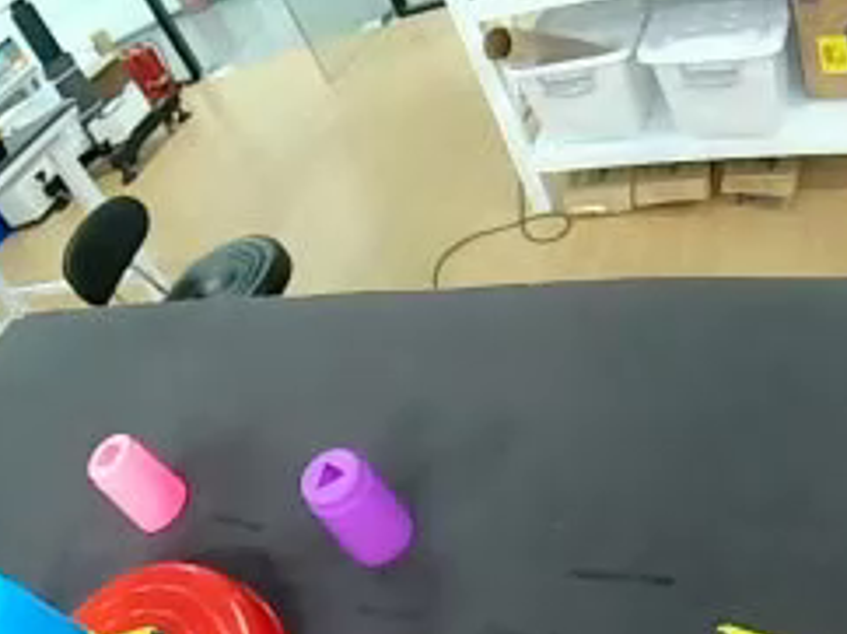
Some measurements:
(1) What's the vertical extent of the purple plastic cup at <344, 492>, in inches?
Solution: 2.0 in
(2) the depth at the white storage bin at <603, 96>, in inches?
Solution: 57.8 in
